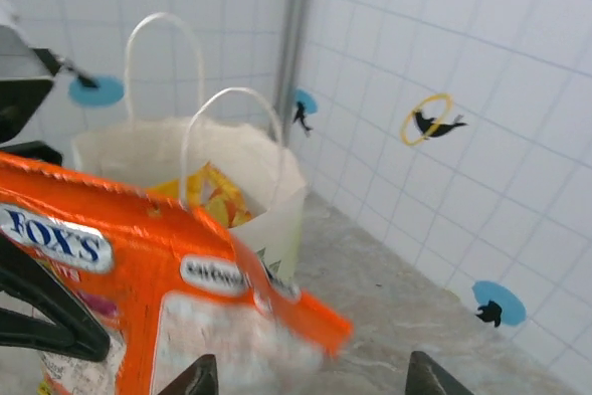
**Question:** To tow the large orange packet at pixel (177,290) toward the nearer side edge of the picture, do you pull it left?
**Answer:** yes

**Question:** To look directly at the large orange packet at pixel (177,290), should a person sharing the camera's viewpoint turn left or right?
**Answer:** left

